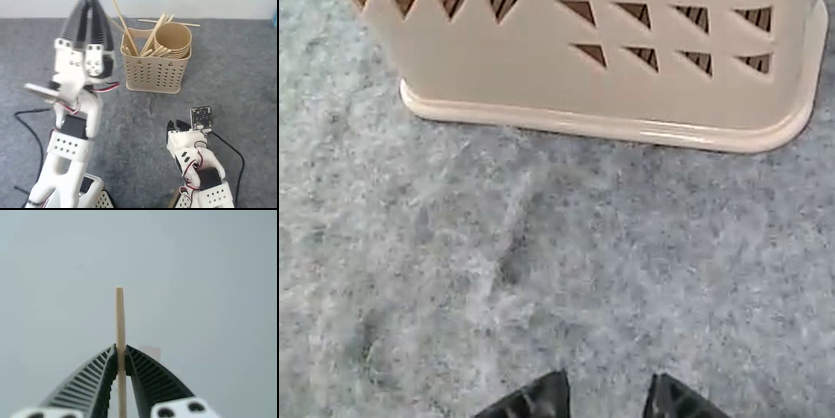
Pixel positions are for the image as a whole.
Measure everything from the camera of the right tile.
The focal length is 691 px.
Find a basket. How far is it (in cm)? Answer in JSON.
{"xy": [573, 23], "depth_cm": 19.0}
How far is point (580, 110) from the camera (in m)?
0.222
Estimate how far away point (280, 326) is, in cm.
21.1
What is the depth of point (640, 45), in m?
0.190
